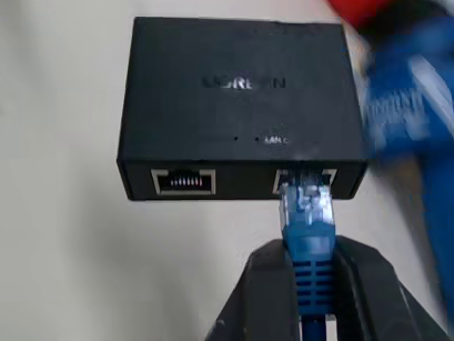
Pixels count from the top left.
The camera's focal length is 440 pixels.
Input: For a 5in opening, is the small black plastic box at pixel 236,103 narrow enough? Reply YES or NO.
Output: YES.
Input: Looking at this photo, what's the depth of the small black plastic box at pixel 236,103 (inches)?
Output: Around 4.2in.
